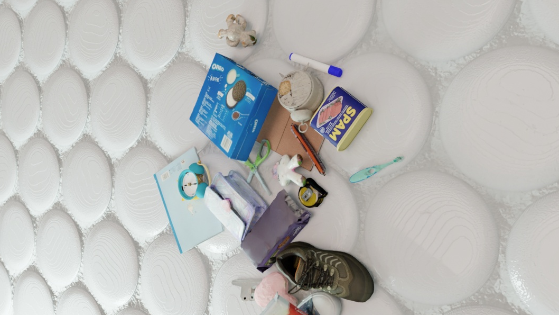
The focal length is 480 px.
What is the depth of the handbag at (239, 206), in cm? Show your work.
Endpoints: (212, 178), (254, 224)
True span ~ 15.9 cm
Span in the image = sqrt((254 - 212)**2 + (224 - 178)**2) = 62 px
Distance from the camera = focal length * true span / span in the image = 480 * 15.9 / 62 = 123.1 cm
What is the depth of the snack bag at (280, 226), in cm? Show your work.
Endpoints: (296, 203), (249, 258)
True span ~ 17.7 cm
Span in the image = sqrt((296 - 249)**2 + (258 - 203)**2) = 72 px
Distance from the camera = focal length * true span / span in the image = 480 * 17.7 / 72 = 118.0 cm
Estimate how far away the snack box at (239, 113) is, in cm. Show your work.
Endpoints: (248, 70), (215, 144)
True span ~ 20.4 cm
Span in the image = sqrt((248 - 215)**2 + (144 - 70)**2) = 81 px
Distance from the camera = focal length * true span / span in the image = 480 * 20.4 / 81 = 120.9 cm
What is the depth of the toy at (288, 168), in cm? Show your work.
Endpoints: (275, 177), (305, 177)
True span ~ 7.0 cm
Span in the image = 305 - 275 = 30 px
Distance from the camera = focal length * true span / span in the image = 480 * 7.0 / 30 = 112.0 cm
